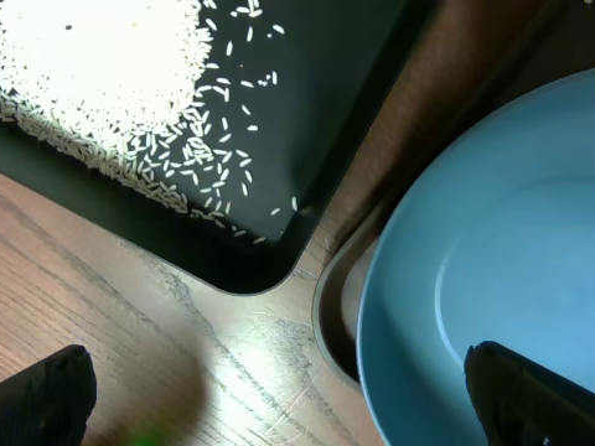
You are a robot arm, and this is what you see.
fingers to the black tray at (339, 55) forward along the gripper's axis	129 mm
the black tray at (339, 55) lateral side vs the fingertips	right
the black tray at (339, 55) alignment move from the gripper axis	29 mm right / 61 mm up
